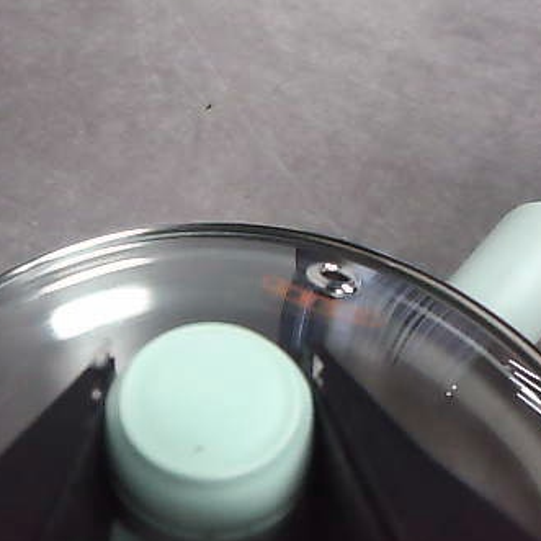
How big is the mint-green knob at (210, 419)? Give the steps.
Actual span ~ 3.1 cm
Opposite edges: (210, 322), (210, 538)
Span in pixels = 538 - 322 = 216 px
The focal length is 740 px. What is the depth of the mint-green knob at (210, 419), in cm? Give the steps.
Distance = focal length * actual span / span in pixels = 740 * 3.1 / 216 = 10.6 cm
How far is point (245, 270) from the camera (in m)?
0.18
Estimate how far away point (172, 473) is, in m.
0.10
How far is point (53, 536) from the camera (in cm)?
7.7
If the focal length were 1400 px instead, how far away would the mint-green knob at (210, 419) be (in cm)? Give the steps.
Distance = focal length * actual span / span in pixels = 1400 * 3.1 / 216 = 20.1 cm
